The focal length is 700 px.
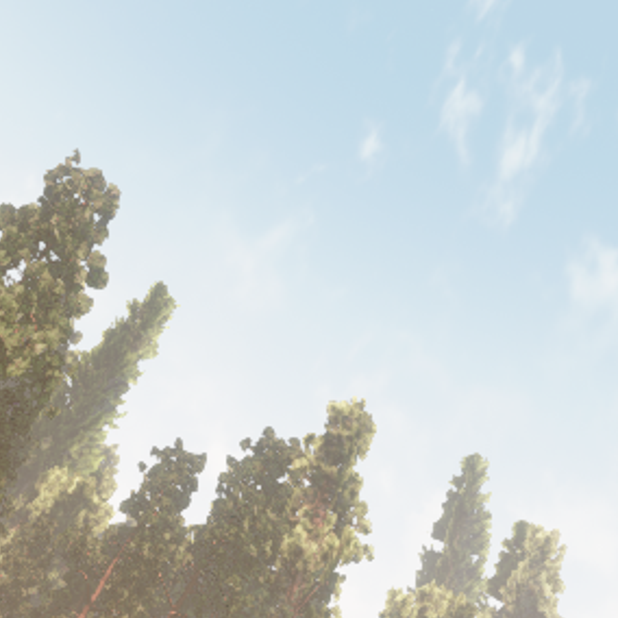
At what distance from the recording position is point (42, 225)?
71856 millimetres

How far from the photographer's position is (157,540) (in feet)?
267

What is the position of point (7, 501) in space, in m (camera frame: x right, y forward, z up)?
(-31.71, 75.81, -19.51)

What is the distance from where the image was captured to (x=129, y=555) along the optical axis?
3070 inches

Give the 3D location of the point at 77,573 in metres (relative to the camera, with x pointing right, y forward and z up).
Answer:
(-26.45, 83.05, -29.27)

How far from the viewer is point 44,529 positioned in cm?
7926

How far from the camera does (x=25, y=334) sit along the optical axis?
2761 inches

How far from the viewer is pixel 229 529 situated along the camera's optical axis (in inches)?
3208

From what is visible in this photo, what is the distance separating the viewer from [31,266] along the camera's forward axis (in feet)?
231

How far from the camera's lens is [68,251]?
7364 centimetres

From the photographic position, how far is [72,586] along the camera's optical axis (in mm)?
81902
